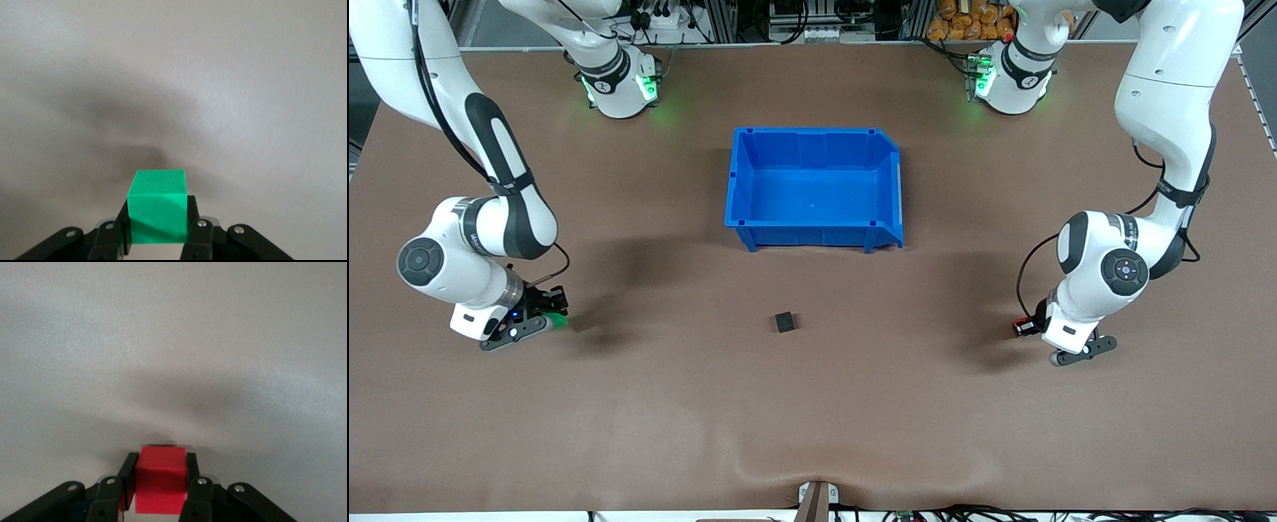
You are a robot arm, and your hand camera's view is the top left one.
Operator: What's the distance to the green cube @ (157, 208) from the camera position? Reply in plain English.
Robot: The camera sees the green cube @ (157, 208) at a depth of 4.7 in.
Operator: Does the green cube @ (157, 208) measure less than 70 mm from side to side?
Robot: yes
